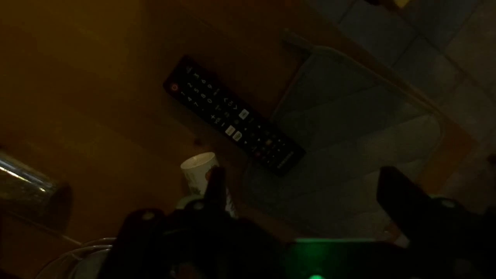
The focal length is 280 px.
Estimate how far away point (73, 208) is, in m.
0.34
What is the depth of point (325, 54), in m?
0.31
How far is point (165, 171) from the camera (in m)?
0.34
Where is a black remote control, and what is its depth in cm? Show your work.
Location: (234, 115)
Edge pixels: (173, 70), (295, 165)
Apparent size = √((295 − 173)² + (165 − 70)²) = 155 px
True size ≈ 17.3 cm
Distance = focal length × true size / apparent size = 280 × 17.3 / 155 = 31.3 cm
